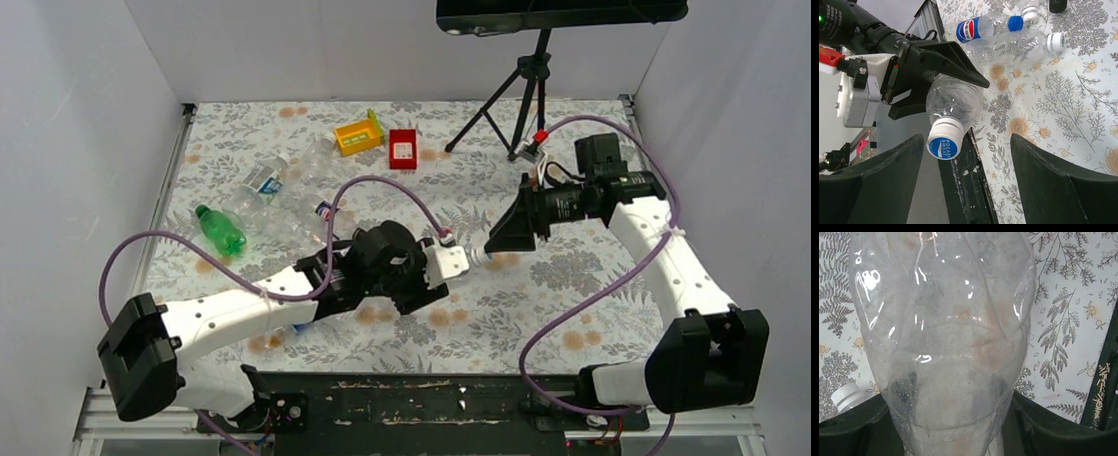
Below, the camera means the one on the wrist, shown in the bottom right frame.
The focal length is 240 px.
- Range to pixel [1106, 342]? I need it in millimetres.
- 259 millimetres
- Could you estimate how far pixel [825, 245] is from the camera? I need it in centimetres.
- 30.4 centimetres
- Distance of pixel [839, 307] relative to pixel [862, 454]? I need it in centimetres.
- 27.5 centimetres
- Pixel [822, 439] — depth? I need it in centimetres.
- 5.0 centimetres
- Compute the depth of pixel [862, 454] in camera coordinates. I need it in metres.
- 0.070 metres
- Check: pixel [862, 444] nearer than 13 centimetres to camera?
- yes
